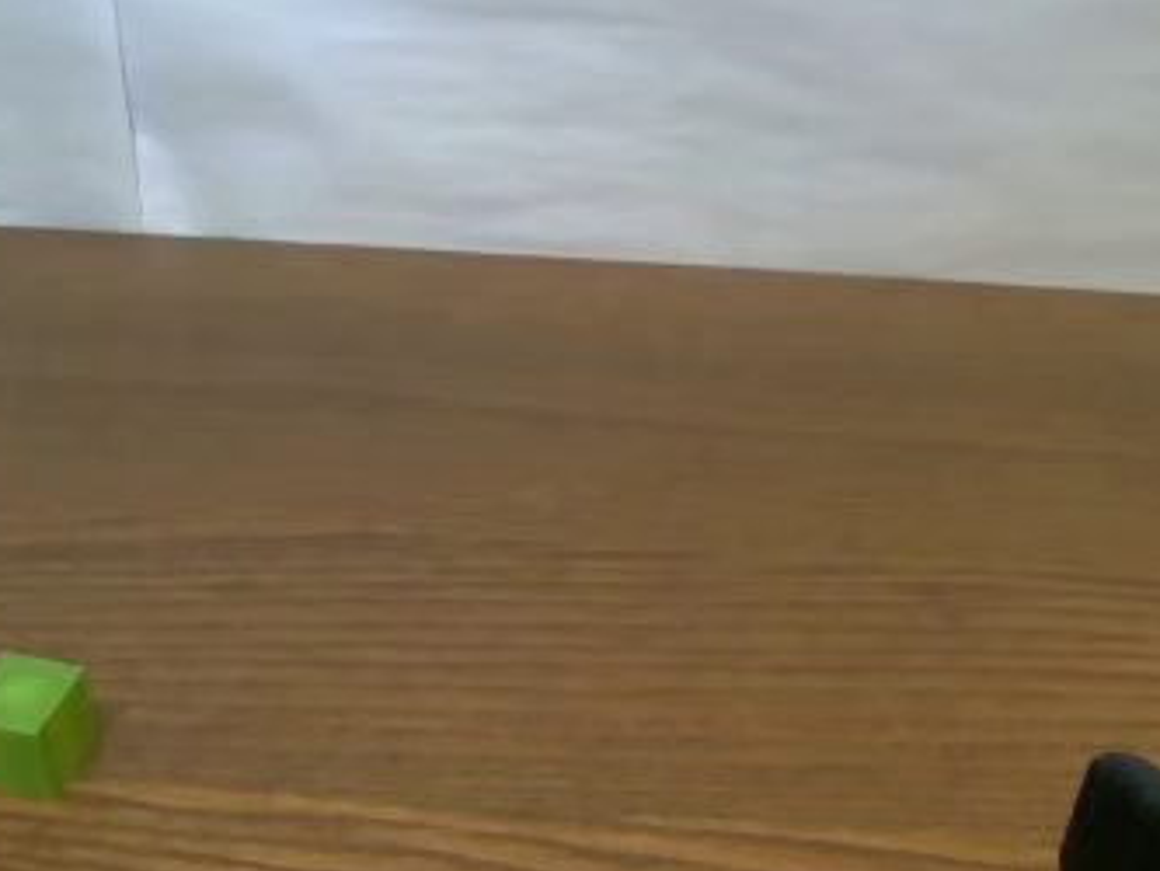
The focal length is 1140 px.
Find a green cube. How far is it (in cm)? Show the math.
Position in the image: (26, 722)
Opposite edges: (10, 788), (36, 658)
Apparent size = √((36 − 10)² + (788 − 658)²) = 133 px
True size ≈ 3.5 cm
Distance = focal length × true size ÷ apparent size = 1140 × 3.5 ÷ 133 = 30.0 cm
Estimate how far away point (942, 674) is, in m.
0.366
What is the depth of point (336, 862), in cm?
29.5
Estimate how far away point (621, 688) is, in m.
0.355
